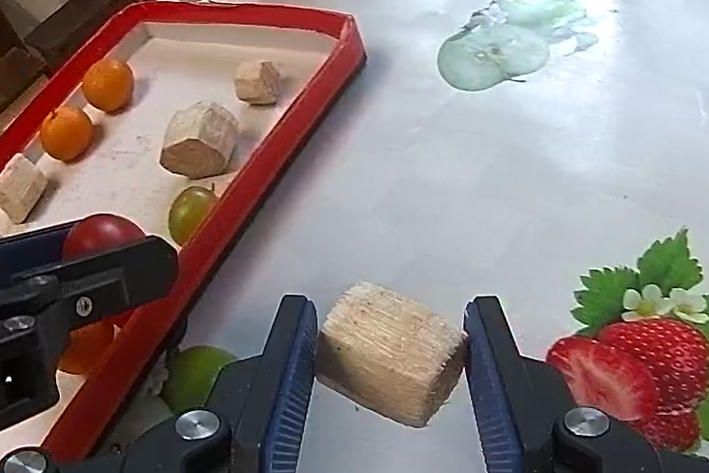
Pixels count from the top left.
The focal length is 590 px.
- breadth of the tan cork-like block (centimeters): 3.0
- distance between the tan cork-like block at (393, 352) and the worktop at (658, 116) (centimeters): 18.3
- the tan cork-like block/the worktop closer to camera: tan cork-like block
